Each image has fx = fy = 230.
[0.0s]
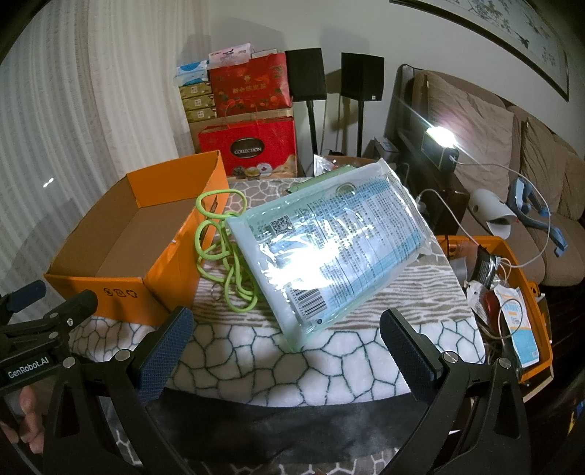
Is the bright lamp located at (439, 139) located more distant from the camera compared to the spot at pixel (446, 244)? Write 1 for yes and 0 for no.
1
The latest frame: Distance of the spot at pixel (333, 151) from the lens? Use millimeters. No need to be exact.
1074 mm
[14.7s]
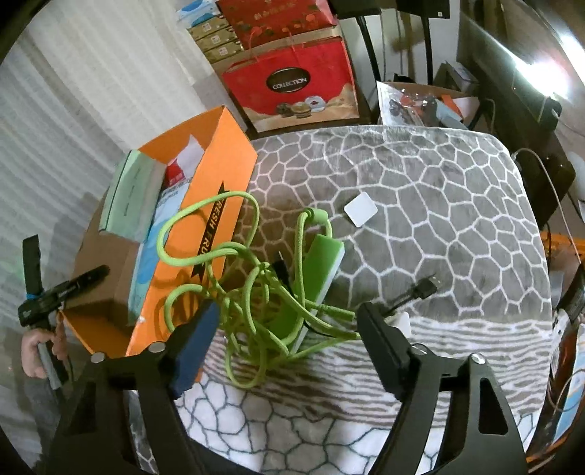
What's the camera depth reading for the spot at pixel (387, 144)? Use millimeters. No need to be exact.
233 mm
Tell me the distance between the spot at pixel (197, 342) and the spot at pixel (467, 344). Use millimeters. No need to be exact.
184 mm
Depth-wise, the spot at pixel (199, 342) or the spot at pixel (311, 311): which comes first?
the spot at pixel (199, 342)
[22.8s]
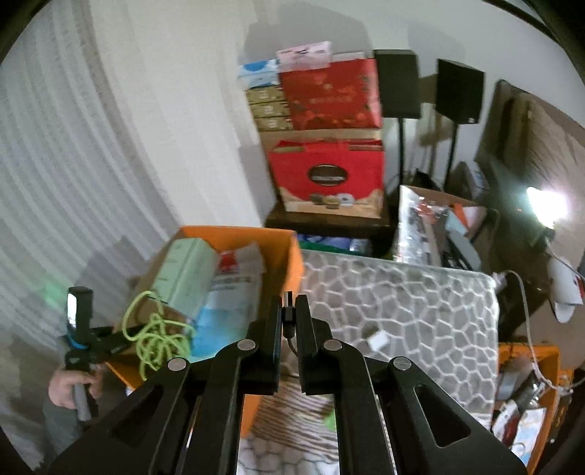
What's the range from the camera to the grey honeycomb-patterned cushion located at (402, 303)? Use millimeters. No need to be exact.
305 mm
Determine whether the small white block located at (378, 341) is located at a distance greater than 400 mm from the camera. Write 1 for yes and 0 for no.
0
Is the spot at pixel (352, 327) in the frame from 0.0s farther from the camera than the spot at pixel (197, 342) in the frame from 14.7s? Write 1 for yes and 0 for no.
1
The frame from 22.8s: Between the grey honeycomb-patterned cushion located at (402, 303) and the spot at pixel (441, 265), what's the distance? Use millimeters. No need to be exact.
307 mm
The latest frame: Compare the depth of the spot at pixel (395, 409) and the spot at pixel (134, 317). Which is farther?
the spot at pixel (134, 317)
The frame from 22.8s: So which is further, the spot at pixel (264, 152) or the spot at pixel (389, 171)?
the spot at pixel (389, 171)
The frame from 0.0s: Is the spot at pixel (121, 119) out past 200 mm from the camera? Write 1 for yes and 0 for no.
1
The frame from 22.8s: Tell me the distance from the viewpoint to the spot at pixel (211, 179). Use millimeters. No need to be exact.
506 mm
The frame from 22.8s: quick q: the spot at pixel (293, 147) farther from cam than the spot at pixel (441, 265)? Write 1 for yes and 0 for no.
1
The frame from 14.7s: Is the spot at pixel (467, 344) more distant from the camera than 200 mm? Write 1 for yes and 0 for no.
0
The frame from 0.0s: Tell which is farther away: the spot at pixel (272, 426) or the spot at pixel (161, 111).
the spot at pixel (161, 111)
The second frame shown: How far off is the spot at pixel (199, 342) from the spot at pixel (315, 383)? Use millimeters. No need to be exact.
111 mm
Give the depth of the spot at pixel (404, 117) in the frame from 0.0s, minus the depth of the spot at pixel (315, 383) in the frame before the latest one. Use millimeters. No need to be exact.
737 mm
